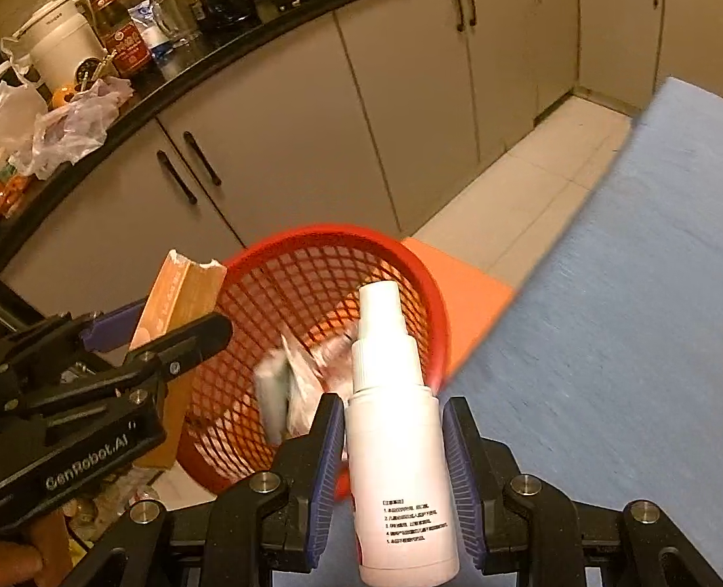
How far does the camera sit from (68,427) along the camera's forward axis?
98 millimetres

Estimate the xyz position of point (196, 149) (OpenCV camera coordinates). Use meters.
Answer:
(-0.293, -0.251, 0.631)

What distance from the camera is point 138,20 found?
0.62 m

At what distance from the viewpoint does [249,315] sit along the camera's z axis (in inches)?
13.35

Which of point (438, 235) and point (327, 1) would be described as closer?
point (327, 1)

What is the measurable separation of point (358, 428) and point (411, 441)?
0.02 m

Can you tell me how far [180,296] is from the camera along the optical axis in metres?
0.17

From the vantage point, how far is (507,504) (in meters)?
0.07

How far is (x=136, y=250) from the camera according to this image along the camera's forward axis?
659 mm

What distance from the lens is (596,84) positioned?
136.5cm

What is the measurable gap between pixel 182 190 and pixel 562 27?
4.770 feet

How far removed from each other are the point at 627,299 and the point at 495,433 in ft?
0.39

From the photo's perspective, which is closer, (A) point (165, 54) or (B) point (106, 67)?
(B) point (106, 67)

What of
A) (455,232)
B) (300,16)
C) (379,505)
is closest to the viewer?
(379,505)

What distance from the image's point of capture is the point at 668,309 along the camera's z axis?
0.649 feet

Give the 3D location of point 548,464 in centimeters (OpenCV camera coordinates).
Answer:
(9.4, 8.8, 17.5)

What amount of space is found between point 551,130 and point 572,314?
1492 millimetres

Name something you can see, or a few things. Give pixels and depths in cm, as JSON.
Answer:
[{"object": "white spray bottle", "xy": [397, 440], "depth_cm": 10.4}, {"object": "blue cloth", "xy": [693, 342], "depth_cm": 18.2}]
